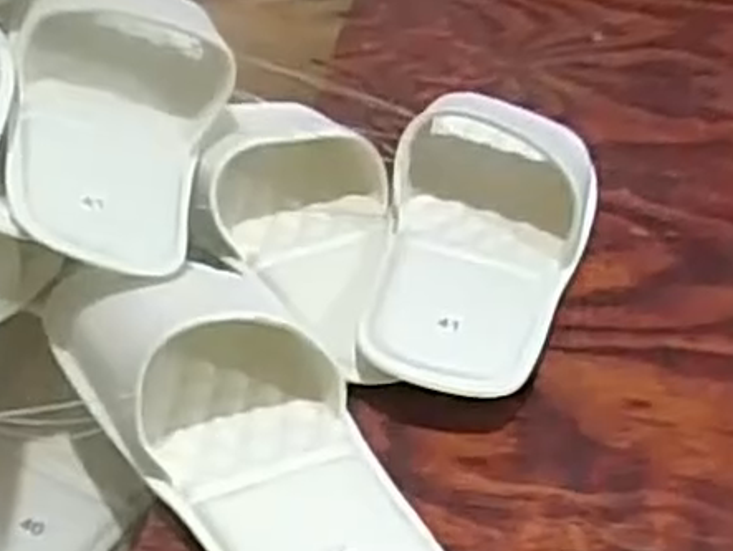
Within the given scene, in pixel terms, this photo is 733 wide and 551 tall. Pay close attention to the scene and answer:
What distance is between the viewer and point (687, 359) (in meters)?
0.503

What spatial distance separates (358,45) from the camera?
2.444 feet

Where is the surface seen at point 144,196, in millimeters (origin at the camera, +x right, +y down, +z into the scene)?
(-96, -33, 493)

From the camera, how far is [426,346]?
47.1 centimetres

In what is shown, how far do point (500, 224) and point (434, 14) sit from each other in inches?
9.74

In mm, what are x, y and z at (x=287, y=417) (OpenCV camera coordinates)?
(-33, 60, 463)

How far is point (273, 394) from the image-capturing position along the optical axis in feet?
1.556

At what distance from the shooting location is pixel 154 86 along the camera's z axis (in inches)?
22.34

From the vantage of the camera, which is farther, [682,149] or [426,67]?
[426,67]

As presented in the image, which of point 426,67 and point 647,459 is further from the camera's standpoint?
point 426,67

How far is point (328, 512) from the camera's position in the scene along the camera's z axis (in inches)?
16.46

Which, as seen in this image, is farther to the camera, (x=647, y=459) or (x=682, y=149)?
(x=682, y=149)

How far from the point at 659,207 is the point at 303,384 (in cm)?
23.2

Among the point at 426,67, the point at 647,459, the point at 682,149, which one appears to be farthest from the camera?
the point at 426,67

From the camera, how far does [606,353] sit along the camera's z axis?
506mm

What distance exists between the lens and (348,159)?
1.998ft

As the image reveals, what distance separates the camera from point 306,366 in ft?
1.568

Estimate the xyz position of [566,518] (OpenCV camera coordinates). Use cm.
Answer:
(7.9, 9.7, 43.5)

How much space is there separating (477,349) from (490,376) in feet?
0.047

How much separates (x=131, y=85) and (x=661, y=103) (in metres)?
0.313

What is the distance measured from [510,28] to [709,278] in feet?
0.875

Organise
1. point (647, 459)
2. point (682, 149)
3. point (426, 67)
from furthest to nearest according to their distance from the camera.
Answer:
1. point (426, 67)
2. point (682, 149)
3. point (647, 459)

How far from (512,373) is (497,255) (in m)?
0.083
